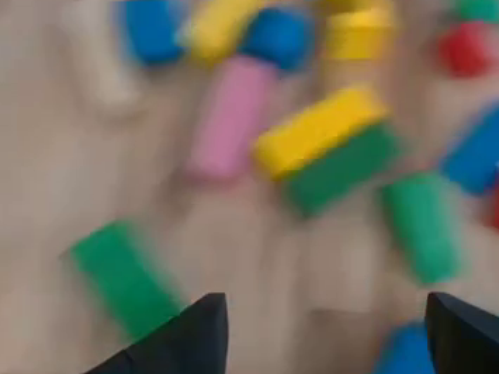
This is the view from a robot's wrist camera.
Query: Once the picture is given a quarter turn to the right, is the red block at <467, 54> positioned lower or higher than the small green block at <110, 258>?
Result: lower
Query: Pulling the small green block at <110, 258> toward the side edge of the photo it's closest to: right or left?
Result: left
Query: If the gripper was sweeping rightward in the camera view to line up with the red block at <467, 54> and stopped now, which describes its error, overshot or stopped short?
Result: stopped short
